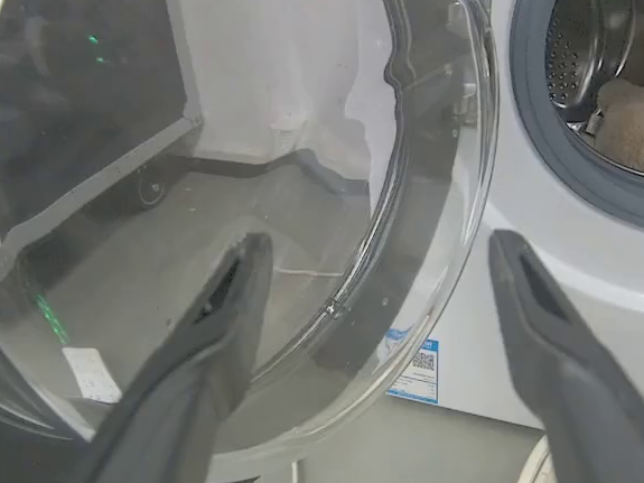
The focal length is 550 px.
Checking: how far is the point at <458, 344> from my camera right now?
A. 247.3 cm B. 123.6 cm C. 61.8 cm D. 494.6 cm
C. 61.8 cm
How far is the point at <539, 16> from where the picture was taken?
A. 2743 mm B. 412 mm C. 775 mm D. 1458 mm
B. 412 mm
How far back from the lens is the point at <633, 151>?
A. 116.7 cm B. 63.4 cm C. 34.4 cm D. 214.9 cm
B. 63.4 cm
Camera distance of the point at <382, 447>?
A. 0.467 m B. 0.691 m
B. 0.691 m
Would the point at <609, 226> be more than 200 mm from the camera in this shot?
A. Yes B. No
A. Yes
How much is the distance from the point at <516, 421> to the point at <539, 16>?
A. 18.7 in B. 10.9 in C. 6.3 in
A. 18.7 in
